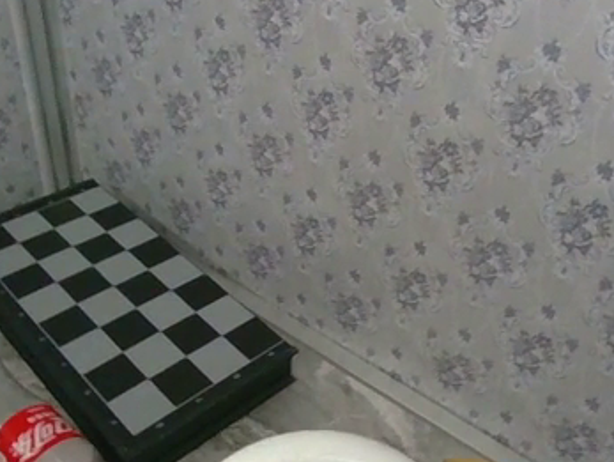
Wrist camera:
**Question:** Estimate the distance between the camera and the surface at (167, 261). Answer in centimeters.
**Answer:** It's roughly 70.9 centimeters from the lens.

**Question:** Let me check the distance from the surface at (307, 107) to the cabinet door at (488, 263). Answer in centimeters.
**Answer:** I can't find the cabinet door in this picture.

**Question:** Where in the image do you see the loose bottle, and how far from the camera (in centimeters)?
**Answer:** (41, 450), 49.9 centimeters

